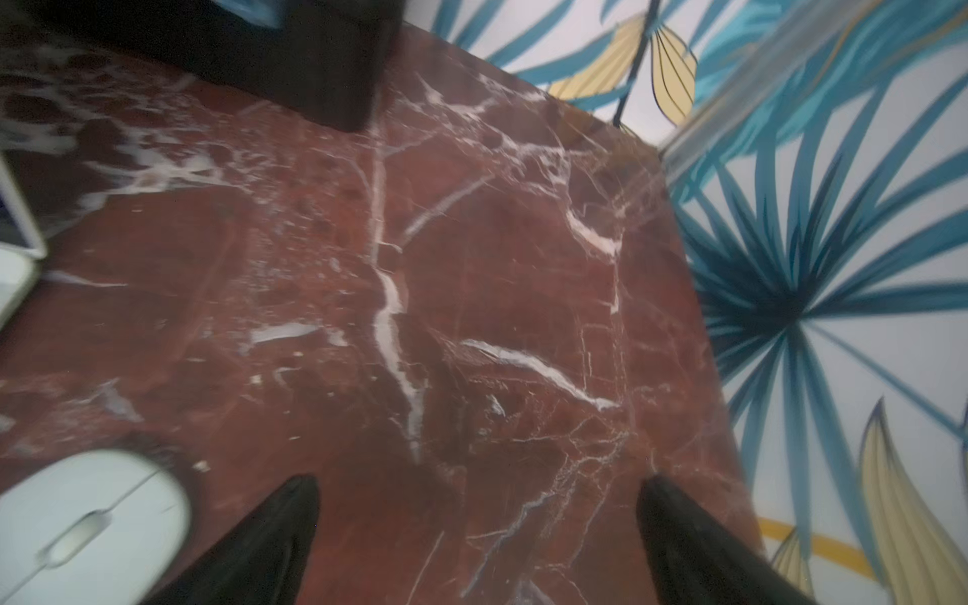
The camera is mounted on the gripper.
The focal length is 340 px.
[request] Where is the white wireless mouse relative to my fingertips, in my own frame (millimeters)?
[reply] 146 to the left, then 39 down, then 16 forward
